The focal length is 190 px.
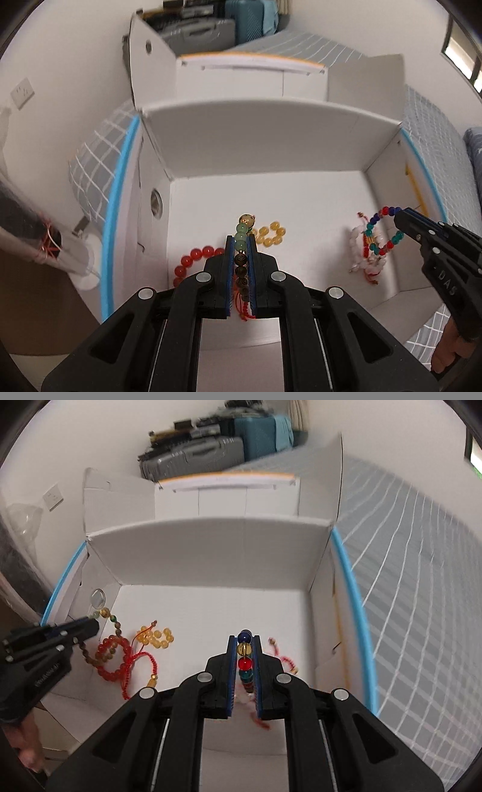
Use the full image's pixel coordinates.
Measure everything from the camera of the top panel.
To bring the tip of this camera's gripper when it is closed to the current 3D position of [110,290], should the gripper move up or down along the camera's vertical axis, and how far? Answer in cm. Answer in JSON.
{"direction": "down", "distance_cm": 2.1}

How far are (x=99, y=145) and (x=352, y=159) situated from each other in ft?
1.48

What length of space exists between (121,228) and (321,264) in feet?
0.70

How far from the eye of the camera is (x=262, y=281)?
0.264ft

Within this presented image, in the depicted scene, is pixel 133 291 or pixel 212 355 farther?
pixel 212 355

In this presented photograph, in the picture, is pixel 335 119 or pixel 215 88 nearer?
pixel 335 119

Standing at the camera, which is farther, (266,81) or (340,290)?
(266,81)

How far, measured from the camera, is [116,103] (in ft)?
1.99

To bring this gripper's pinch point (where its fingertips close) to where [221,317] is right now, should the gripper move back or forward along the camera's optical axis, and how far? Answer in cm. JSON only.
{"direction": "back", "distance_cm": 6.4}

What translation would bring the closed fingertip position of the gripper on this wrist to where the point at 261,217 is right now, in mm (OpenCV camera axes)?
(28, -12, 100)

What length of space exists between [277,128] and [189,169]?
0.12m

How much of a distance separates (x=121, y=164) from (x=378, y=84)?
36.8 cm

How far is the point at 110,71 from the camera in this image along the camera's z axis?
19.09 inches

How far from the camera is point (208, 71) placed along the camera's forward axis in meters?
0.31

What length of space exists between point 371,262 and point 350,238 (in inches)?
1.96

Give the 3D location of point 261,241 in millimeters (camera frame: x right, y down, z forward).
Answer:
(26, 51, 213)

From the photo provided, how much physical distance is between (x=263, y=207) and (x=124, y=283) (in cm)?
18.0

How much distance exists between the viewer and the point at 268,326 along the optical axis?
0.17m

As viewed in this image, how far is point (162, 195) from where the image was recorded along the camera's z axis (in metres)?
0.21

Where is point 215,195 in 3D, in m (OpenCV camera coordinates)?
(-0.031, -0.004, 0.242)

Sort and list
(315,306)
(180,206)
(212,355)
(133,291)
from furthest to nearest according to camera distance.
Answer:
(180,206)
(212,355)
(133,291)
(315,306)

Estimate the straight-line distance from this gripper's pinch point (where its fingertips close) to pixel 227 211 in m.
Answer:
0.10

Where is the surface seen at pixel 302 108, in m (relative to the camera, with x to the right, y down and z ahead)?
(0.064, -0.091, 0.165)

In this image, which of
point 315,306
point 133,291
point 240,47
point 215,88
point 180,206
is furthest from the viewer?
point 240,47

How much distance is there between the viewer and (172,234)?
0.21 m

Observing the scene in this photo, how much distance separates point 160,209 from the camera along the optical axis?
0.20m

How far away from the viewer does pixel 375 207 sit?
0.24 meters
